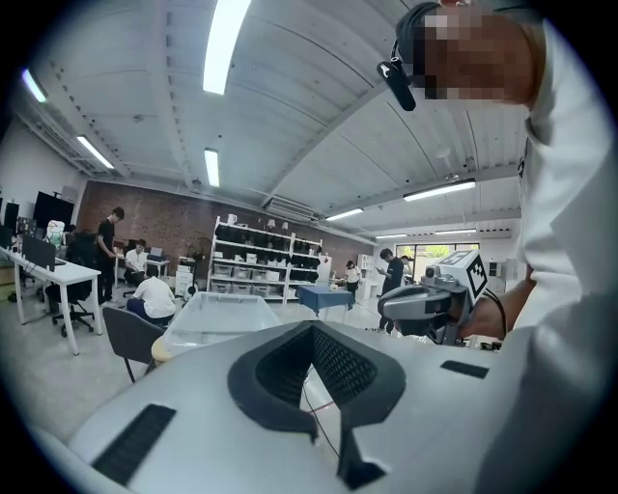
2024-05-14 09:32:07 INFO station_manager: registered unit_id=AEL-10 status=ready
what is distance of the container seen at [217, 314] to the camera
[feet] 2.7 ft.
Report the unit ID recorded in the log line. The unit ID is AEL-10.
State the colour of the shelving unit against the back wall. The shelving unit is white.
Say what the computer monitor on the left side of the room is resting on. The monitor is on a white desk.
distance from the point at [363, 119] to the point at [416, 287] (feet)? 6.5 ft.
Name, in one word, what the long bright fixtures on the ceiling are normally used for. Lighting
